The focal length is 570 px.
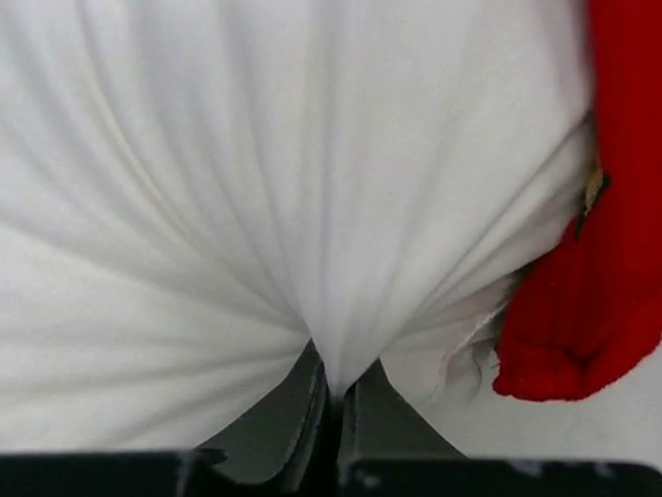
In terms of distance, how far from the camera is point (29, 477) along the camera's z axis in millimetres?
33

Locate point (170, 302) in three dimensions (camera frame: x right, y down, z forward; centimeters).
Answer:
(-4.6, 1.6, 16.7)

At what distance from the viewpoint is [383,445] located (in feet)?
0.25

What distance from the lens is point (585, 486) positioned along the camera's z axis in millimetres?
30

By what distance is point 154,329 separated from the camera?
0.546 ft

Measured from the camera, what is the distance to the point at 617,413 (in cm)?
36.2

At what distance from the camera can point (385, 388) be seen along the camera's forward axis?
0.330 ft

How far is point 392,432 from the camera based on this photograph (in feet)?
0.27

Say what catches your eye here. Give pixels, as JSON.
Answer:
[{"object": "plump white pillow", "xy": [195, 143]}]

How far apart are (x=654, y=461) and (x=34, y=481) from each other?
0.42 m

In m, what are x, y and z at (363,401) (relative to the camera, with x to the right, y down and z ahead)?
(0.006, 0.026, 0.095)

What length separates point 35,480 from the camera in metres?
0.03
